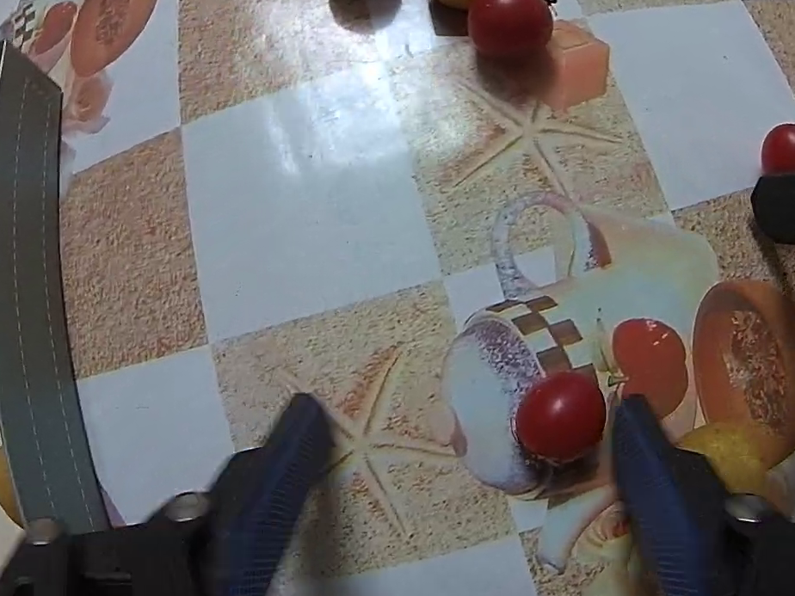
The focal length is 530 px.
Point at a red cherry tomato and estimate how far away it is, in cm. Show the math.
Location: (561, 415)
Endpoints: (552, 461), (570, 371)
Apparent span = √((570 - 552)² + (461 - 371)²) = 92 px
True span ≈ 2.0 cm
Depth = focal length · true span / apparent span = 530 · 2.0 / 92 = 11.5 cm
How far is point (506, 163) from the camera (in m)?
0.137
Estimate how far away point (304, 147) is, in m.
0.137
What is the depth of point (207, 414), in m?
0.121
